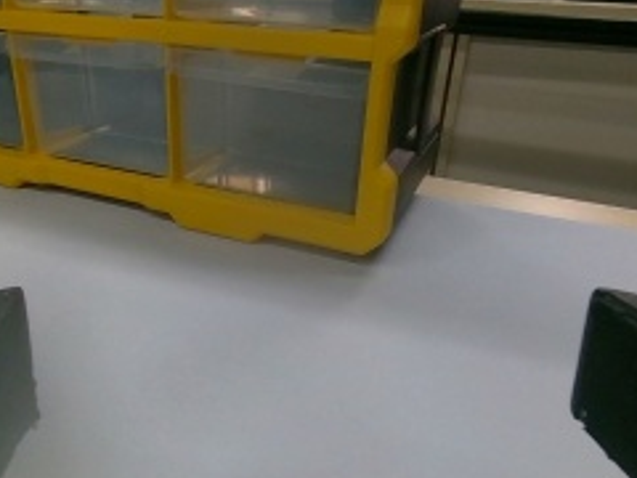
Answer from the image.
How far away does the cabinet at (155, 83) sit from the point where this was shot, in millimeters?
336 millimeters
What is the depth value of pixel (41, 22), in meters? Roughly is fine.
0.34 meters
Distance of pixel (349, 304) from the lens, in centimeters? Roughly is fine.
29 centimeters
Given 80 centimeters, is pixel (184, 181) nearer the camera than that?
yep
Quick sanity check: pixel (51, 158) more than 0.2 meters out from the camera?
yep
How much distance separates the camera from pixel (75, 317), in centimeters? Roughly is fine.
26 centimeters
